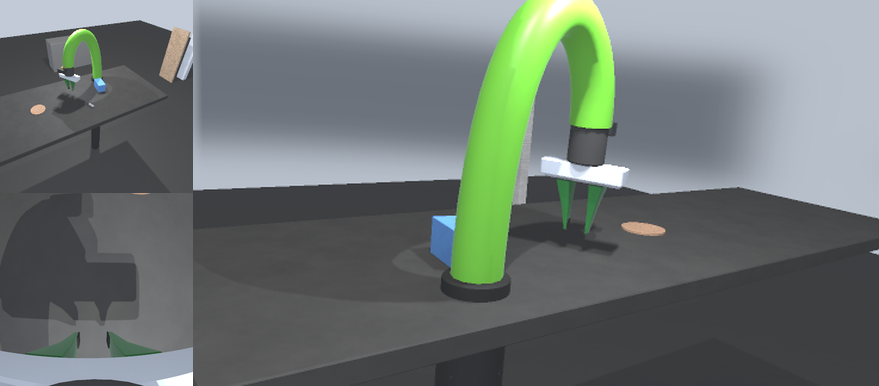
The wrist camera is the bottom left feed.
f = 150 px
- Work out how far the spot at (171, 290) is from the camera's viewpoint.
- 19.0 centimeters.
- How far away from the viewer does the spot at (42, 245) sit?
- 18.9 centimeters.
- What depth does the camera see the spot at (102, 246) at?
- 18.9 centimeters.
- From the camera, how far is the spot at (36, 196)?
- 18.7 centimeters.
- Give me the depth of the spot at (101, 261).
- 18.9 centimeters.
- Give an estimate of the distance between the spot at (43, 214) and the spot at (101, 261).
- 11.0 centimeters.
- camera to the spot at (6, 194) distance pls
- 18.7 centimeters.
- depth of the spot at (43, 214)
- 18.8 centimeters.
